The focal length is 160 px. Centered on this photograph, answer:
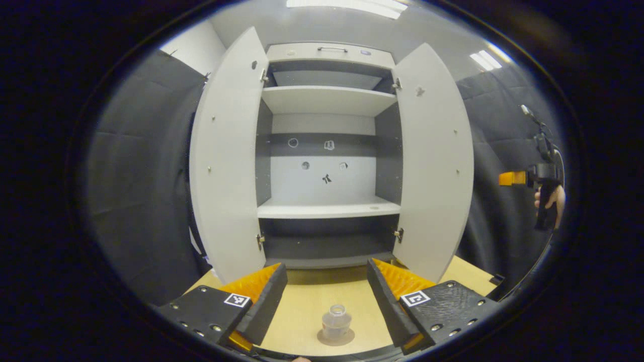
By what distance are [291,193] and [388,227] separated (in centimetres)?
46.7

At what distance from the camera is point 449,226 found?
0.272 meters

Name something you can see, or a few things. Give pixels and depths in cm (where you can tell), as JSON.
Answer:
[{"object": "cabinet shelves", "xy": [326, 208], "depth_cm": 54.8}, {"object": "clear uncapped bottle", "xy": [335, 321]}]

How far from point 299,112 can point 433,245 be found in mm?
785

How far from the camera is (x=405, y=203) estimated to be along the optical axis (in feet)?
1.563

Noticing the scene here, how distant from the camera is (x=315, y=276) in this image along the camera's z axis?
0.535 m

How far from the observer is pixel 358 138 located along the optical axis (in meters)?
0.746

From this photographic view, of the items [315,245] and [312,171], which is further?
[312,171]

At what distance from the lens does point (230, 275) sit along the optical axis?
0.253 meters

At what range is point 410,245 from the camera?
0.411m

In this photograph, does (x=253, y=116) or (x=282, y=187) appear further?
(x=282, y=187)

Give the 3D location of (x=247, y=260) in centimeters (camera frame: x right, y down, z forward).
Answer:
(-19.8, 23.6, 35.5)

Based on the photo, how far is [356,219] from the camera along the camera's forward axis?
75.0cm

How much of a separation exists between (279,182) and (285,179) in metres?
0.033

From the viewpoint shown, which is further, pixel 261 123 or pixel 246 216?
pixel 261 123

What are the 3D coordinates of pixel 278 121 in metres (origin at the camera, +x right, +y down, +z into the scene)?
(-0.204, -0.335, 0.694)

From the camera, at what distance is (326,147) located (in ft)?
2.421

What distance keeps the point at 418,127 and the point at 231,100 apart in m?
0.500
